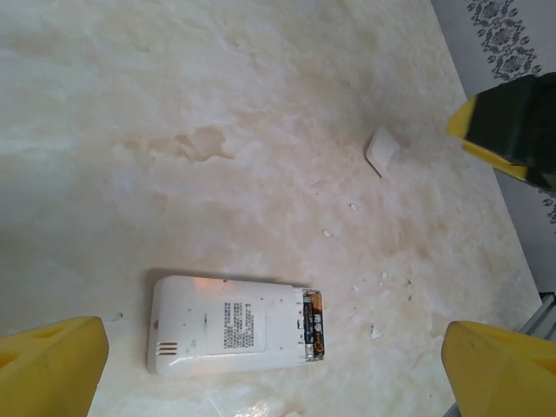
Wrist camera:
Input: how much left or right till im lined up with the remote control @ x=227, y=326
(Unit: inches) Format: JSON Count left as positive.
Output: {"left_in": 1.1}
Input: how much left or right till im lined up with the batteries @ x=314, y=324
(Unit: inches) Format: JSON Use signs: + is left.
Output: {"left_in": -1.1}
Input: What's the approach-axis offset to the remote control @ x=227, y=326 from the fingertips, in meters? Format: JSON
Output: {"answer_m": 0.079}
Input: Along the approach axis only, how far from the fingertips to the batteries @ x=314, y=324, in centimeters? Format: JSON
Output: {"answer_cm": 11.5}
